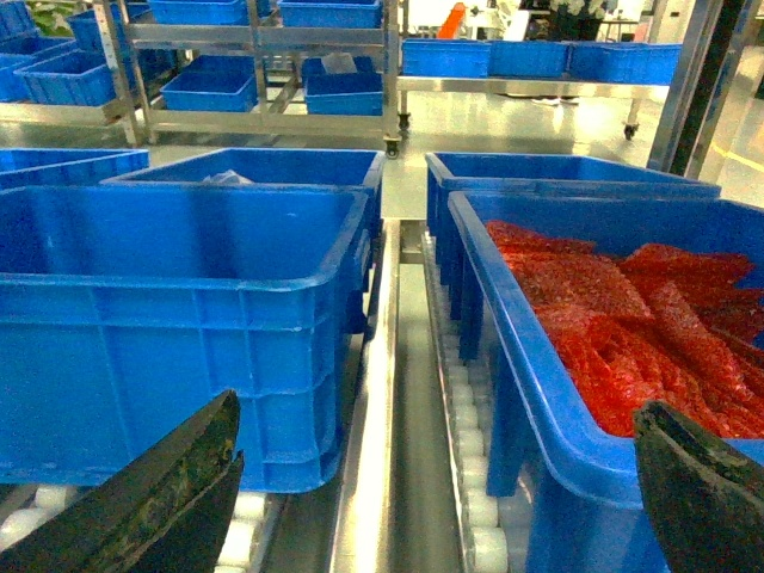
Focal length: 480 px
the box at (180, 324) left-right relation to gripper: left
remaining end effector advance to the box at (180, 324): 17 cm
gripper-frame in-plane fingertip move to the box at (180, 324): 14 cm left / 9 cm down
